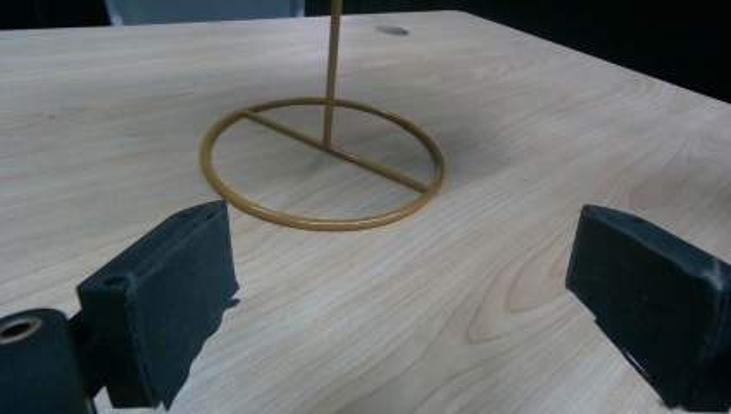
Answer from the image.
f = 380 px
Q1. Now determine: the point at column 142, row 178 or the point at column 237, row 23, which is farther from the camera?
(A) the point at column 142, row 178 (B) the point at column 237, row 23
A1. (B)

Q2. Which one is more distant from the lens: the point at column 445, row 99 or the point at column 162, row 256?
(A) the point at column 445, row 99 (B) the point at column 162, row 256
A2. (A)

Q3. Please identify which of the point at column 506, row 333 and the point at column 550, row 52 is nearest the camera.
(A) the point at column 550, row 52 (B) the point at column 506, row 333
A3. (B)

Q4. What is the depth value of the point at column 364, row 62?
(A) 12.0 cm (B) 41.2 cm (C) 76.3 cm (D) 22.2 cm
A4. (B)

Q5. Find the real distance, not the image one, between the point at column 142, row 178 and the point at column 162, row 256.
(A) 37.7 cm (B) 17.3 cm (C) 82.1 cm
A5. (B)

